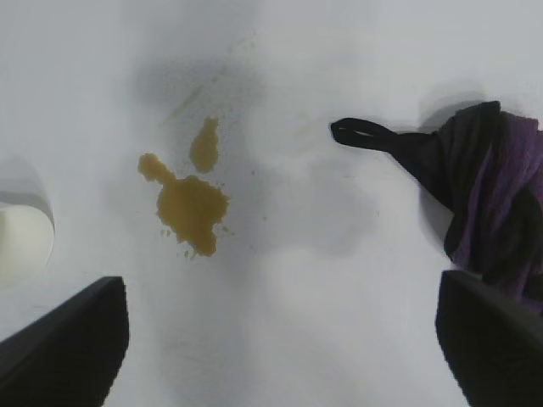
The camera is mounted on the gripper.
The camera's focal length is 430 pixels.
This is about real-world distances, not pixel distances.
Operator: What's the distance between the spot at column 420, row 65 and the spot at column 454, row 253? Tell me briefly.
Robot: I get 4.6in.
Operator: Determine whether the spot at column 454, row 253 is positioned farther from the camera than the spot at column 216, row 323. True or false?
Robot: False
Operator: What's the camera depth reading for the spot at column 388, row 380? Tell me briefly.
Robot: Roughly 10.8in from the viewpoint.
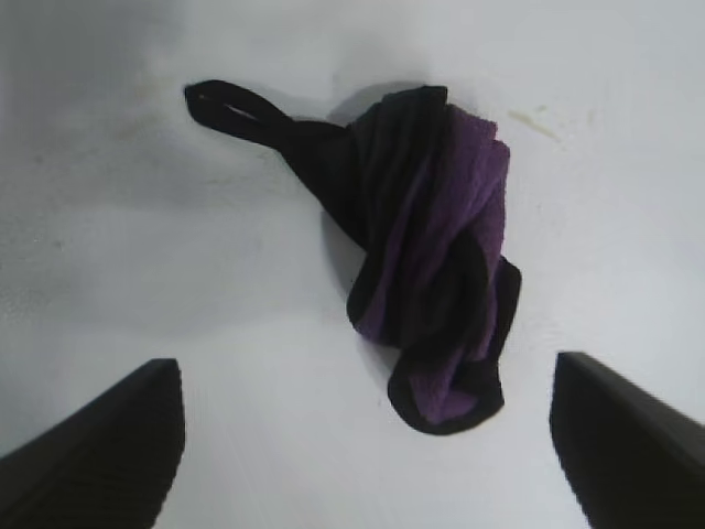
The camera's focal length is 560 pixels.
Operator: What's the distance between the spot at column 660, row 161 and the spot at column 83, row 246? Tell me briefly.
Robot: I get 8.7in.
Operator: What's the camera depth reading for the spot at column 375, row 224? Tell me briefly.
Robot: Roughly 7.5in from the viewpoint.
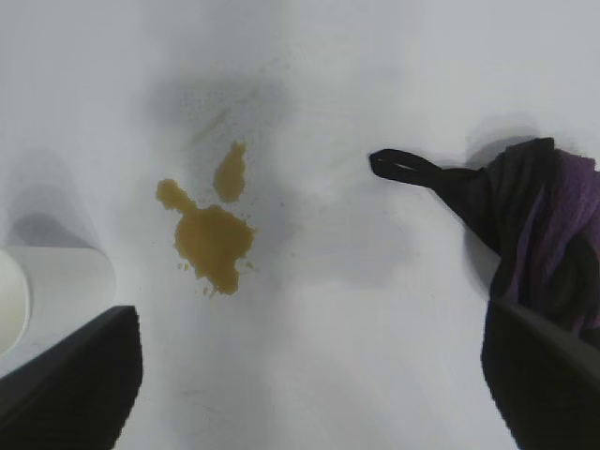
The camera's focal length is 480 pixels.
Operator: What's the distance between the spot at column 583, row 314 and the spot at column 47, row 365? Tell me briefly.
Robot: I get 8.8in.
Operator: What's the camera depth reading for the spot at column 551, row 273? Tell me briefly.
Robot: Roughly 9.1in from the viewpoint.
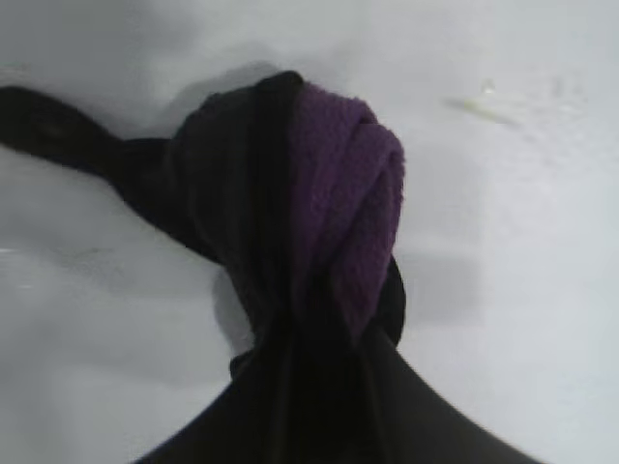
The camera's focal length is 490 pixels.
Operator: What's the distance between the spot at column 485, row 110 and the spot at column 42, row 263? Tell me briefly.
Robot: I get 5.7in.
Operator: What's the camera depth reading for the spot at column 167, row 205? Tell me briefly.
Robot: Roughly 5.5in from the viewpoint.
